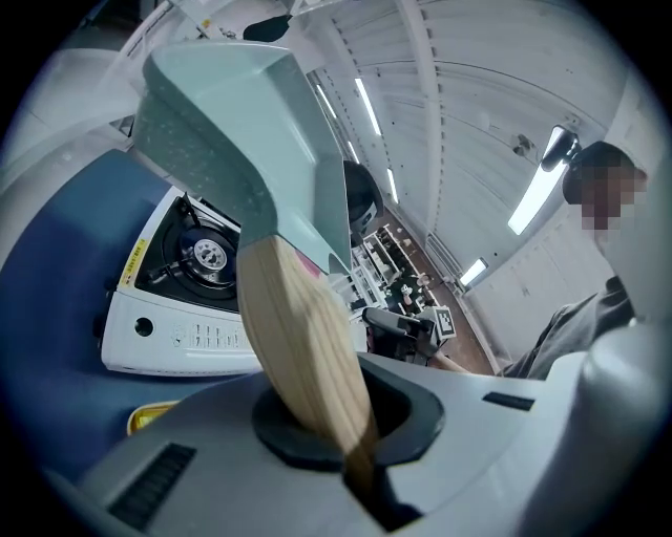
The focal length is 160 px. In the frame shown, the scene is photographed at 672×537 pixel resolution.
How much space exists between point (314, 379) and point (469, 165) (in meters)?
2.93

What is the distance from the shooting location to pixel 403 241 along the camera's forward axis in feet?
14.58

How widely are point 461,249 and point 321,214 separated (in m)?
4.08

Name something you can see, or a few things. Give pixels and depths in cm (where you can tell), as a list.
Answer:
- handle (300, 337): 5.4 cm
- pan (236, 115)

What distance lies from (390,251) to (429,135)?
304.3 cm

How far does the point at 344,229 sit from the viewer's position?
6.14 inches

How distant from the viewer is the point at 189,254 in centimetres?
20.7

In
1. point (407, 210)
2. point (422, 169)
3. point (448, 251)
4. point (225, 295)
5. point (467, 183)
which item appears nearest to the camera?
point (225, 295)

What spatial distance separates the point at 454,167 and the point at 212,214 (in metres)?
3.14

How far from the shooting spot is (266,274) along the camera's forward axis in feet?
0.20

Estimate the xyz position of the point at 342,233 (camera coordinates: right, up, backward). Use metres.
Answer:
(0.006, 0.037, -0.155)

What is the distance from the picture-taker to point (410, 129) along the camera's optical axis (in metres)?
2.20

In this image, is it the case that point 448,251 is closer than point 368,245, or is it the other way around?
point 448,251

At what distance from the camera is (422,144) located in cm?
219.6

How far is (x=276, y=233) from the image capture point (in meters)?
0.07

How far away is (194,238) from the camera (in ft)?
0.75

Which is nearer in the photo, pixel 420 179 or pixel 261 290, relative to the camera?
pixel 261 290

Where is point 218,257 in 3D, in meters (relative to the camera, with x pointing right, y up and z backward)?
(-0.228, 0.025, -0.265)
